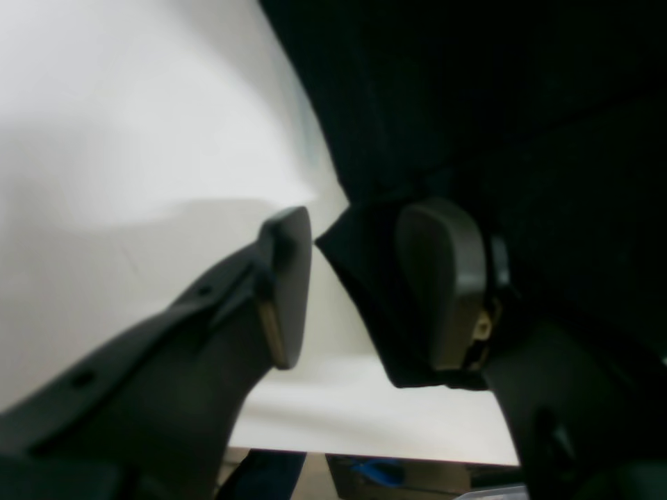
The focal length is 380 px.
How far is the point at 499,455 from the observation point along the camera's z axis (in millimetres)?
148

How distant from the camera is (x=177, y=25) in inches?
4.97

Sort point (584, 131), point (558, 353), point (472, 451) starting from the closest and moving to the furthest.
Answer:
point (558, 353)
point (584, 131)
point (472, 451)

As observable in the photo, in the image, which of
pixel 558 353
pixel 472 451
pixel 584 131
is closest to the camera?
pixel 558 353

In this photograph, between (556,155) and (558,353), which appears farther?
(556,155)

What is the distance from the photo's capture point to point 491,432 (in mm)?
144

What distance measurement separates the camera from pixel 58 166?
0.565ft

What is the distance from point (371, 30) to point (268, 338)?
0.294 feet

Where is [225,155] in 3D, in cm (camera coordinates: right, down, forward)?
(-3.8, -3.4, 14.0)

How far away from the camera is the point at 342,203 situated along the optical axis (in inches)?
4.93

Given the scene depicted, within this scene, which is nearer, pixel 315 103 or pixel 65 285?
pixel 315 103

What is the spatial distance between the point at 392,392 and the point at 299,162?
0.100 metres

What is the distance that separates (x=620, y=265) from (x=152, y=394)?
0.131 metres

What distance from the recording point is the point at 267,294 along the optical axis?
0.288 feet

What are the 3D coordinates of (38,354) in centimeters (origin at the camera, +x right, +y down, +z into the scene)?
(-16.6, 6.0, 23.3)

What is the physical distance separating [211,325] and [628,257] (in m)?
0.122

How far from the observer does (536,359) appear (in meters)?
0.071

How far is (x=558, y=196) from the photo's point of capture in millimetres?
108

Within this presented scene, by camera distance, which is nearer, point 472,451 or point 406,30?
point 406,30

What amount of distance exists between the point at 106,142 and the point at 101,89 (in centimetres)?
2.0

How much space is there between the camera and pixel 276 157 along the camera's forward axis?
0.133 meters

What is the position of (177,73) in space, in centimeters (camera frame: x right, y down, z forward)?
(-5.2, -5.9, 13.4)

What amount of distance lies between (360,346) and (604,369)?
0.104 m
